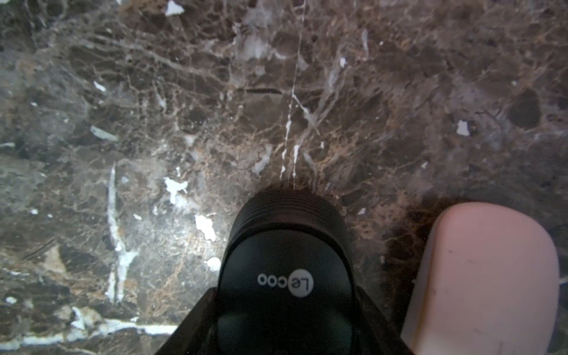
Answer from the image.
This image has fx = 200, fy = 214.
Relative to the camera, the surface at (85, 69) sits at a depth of 10 cm.
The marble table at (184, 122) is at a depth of 10 cm.
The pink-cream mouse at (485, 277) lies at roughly 9 cm from the camera.
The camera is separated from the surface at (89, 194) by 10 cm.
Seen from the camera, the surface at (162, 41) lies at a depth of 9 cm.
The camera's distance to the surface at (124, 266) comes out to 11 cm.
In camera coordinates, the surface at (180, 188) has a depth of 10 cm.
